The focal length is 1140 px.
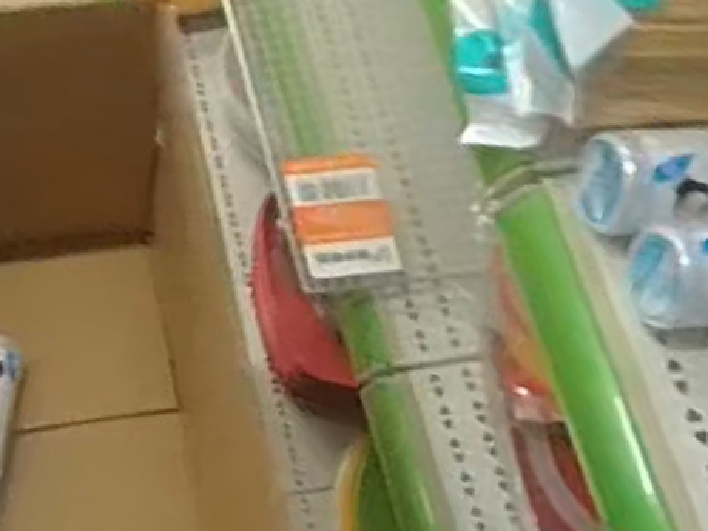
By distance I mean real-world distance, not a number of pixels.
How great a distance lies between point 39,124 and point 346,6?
0.311 meters

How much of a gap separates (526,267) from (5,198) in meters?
0.401

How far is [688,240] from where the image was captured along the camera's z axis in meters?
0.536

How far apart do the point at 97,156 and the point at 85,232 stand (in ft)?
0.247

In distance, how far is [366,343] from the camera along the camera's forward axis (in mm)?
850

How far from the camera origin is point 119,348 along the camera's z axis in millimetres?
883

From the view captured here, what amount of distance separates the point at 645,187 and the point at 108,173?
403 millimetres

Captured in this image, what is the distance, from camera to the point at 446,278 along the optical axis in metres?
0.878

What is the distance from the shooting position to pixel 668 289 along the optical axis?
0.543 meters

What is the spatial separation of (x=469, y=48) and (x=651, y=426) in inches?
7.96

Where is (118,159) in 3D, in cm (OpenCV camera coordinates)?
(-16.9, -7.6, 80.3)

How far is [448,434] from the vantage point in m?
0.821

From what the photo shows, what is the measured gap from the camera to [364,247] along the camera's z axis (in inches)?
33.49

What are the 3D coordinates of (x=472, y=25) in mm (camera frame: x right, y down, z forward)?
(55, -119, 597)

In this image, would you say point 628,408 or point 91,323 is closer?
point 628,408

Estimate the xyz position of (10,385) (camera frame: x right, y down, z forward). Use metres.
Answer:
(-0.238, 0.082, 0.760)

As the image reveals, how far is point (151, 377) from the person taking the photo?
2.932 ft

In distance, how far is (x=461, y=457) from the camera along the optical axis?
32.11 inches

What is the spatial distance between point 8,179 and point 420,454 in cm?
35.0
